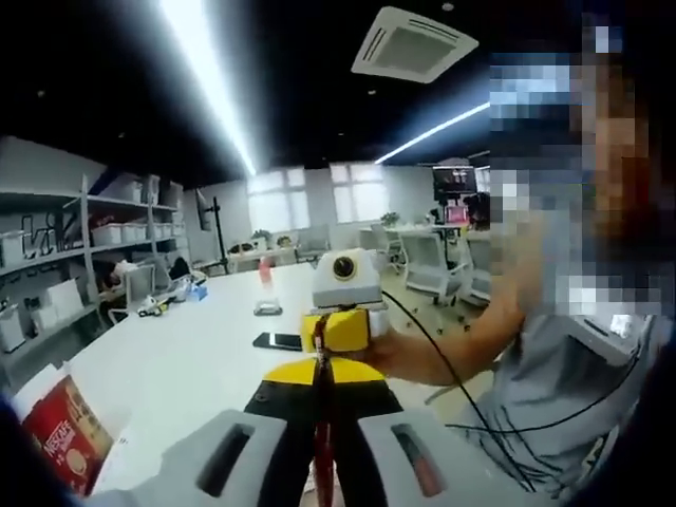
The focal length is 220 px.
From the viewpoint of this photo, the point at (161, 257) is 2.70 m away.
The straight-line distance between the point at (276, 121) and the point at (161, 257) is 2.67 m.
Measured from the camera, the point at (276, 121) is 2.71 m away.
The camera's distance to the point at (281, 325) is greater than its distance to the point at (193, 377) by 0.29 m.
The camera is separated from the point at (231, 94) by 1.74 m.
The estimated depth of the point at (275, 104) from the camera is 2.20 m.
